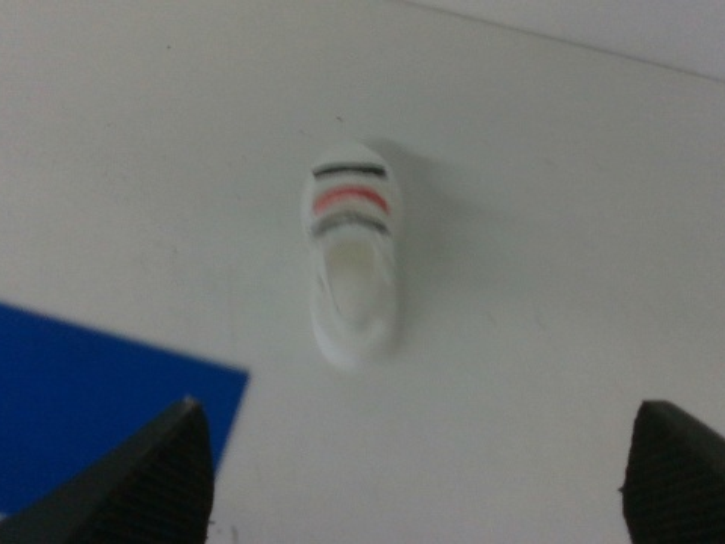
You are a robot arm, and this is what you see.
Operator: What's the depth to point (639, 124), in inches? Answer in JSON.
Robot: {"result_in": 17}
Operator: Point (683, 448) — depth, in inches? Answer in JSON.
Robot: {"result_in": 4}
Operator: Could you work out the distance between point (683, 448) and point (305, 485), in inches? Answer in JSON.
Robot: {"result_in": 11}
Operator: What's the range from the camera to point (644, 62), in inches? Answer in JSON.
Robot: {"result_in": 18}
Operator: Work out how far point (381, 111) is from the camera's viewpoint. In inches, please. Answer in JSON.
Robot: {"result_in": 17}
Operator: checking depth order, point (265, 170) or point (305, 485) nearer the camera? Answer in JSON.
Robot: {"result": "point (305, 485)"}
